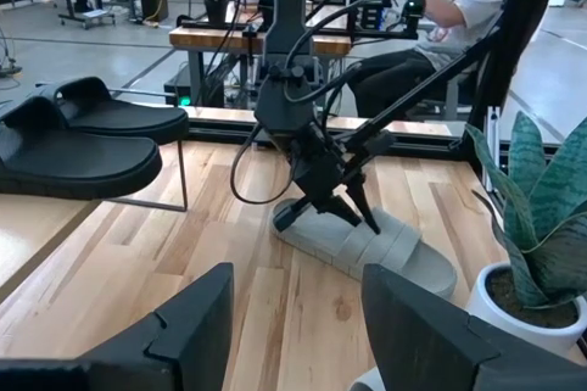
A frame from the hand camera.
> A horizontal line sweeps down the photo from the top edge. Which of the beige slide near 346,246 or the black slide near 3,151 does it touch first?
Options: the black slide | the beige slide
the black slide
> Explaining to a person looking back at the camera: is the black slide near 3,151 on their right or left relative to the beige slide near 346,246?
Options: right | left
right
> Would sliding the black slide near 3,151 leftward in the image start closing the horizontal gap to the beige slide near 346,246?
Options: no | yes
no
